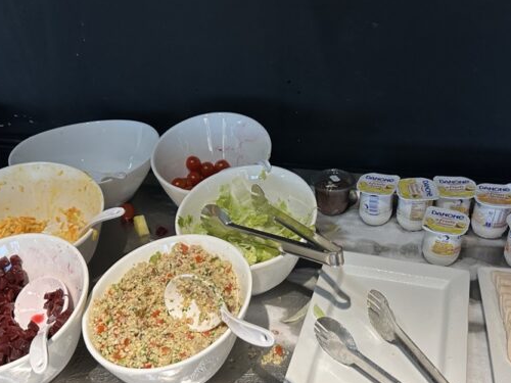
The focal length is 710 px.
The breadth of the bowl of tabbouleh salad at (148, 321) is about 20 cm.
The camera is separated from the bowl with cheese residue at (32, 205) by 104 cm.
